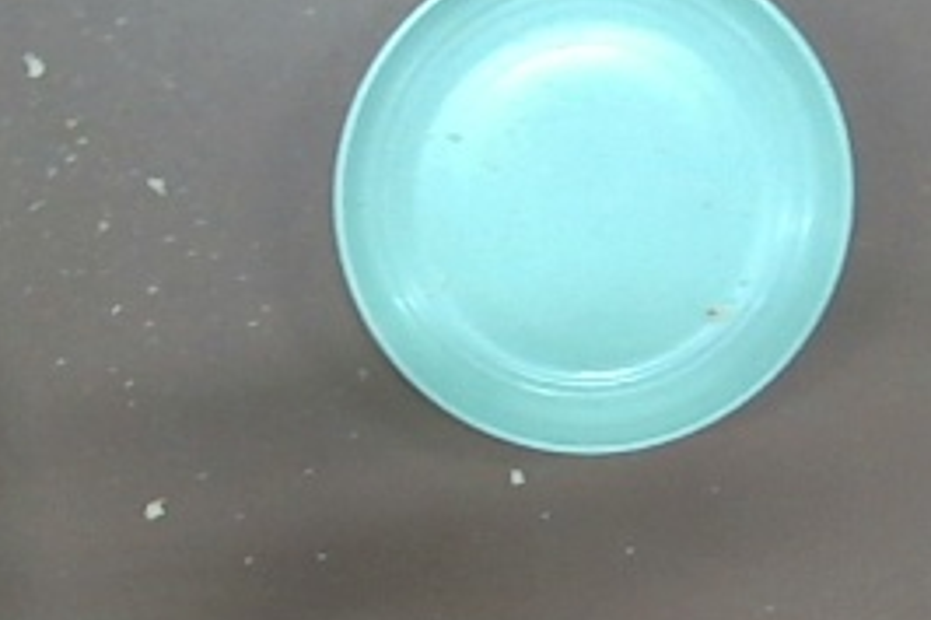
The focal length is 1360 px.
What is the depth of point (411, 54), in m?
0.51
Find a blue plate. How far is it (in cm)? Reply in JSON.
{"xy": [596, 148], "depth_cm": 53.4}
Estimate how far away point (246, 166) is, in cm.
53.7
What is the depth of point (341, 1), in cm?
52.5
